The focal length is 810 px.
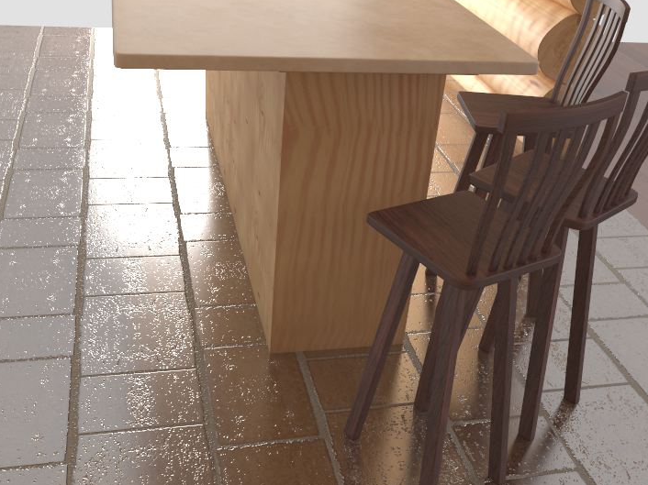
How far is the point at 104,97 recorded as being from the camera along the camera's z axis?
5319 mm

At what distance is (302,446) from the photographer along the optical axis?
2.68m

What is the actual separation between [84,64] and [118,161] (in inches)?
66.2

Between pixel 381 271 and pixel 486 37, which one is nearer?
pixel 486 37

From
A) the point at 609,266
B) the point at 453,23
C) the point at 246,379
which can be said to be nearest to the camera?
the point at 453,23

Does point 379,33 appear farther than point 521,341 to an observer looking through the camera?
No

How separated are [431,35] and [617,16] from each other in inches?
33.9

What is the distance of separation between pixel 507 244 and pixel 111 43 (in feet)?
16.0

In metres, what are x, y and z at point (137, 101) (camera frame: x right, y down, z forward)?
(-1.20, -0.91, 5.31)

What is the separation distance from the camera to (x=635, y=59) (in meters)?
7.27

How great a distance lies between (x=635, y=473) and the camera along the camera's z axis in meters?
2.69

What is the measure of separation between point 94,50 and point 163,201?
2.51 meters

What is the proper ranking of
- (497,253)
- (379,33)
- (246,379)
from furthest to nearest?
1. (246,379)
2. (379,33)
3. (497,253)

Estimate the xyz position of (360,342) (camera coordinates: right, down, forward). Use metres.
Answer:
(0.14, 0.39, 3.18)

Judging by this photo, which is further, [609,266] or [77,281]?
[609,266]

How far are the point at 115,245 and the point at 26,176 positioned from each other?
86 centimetres

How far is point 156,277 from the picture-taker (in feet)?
11.5

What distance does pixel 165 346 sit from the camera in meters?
3.10

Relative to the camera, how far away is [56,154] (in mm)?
4507

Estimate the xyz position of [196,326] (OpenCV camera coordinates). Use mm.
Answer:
(-502, 334, 3221)

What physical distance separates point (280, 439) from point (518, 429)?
84cm

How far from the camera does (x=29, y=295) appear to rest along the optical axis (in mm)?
3318

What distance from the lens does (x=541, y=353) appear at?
2668 mm
